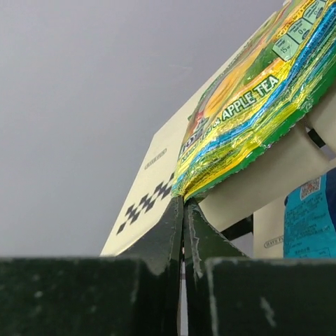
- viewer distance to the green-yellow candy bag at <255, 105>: 12.5 cm.
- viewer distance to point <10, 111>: 49.1 cm.
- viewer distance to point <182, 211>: 12.0 cm.
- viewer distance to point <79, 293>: 3.2 cm.
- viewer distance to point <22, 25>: 46.8 cm.
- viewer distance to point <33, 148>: 50.8 cm.
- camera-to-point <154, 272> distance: 4.1 cm.
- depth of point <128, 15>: 48.7 cm.
